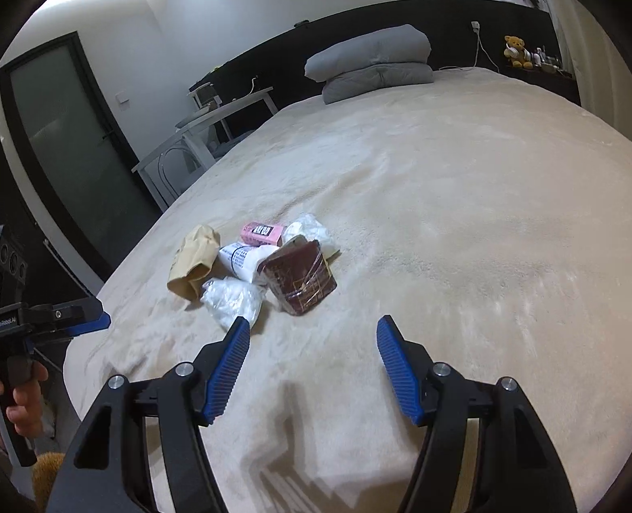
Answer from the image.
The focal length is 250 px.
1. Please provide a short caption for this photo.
A gripper with blue-padded jaws reaches over a bed where several small discarded items lie in a cluster.
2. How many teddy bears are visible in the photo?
One teddy bear
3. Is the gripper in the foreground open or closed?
It is open
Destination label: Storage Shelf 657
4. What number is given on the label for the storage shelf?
The storage shelf is labelled with the number 657.
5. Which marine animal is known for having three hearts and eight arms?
The octopus
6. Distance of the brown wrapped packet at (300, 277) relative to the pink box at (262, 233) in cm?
9.9 cm
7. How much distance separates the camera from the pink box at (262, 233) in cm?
28.1 cm
